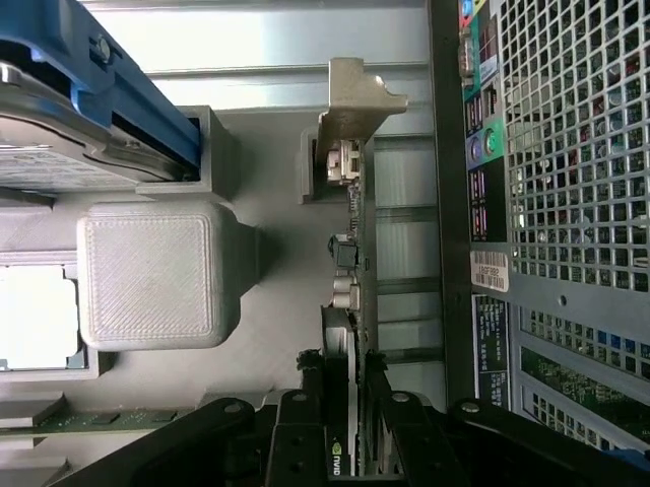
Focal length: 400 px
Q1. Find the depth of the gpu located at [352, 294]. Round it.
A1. roughly 15 centimetres

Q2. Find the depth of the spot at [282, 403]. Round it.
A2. roughly 10 centimetres

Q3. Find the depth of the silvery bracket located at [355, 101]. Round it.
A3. roughly 10 centimetres

